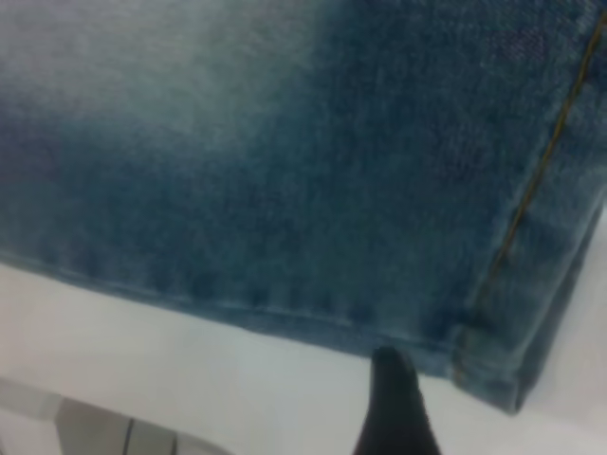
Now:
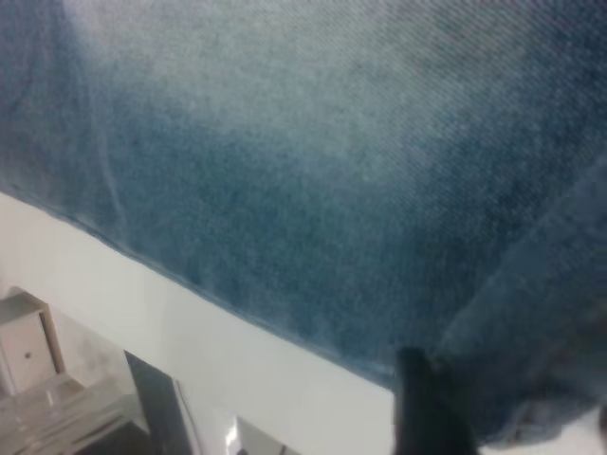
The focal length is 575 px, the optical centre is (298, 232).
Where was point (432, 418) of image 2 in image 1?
on the gripper
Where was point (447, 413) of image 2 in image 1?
on the gripper
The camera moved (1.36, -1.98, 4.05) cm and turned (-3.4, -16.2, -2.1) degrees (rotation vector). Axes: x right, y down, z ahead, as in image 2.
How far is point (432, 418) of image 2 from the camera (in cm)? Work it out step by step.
In image 1: it moves with the camera, so can't triangulate
Depth by eye ≈ 9.5 cm
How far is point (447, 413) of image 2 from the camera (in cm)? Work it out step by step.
In image 1: it moves with the camera, so can't triangulate
Depth by eye ≈ 9.6 cm
